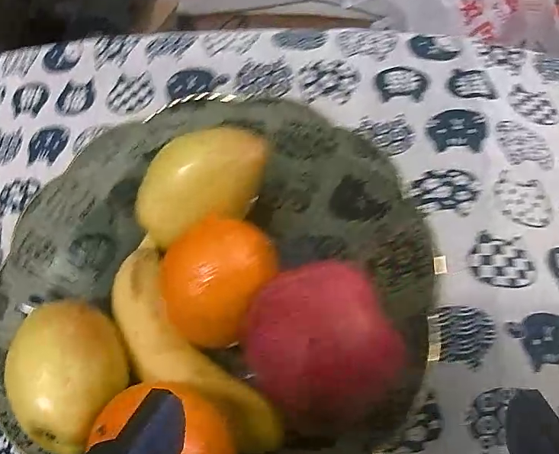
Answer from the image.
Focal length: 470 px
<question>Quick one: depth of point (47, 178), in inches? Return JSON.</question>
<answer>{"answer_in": 13.0}</answer>
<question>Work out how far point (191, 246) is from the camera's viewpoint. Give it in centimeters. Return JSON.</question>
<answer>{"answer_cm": 21.4}</answer>
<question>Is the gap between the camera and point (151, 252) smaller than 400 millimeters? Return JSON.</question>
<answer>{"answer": true}</answer>
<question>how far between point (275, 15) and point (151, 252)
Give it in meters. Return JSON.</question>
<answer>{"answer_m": 0.772}</answer>
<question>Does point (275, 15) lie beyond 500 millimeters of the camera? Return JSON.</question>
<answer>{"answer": true}</answer>
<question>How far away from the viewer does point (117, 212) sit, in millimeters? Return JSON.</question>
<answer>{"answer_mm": 307}</answer>
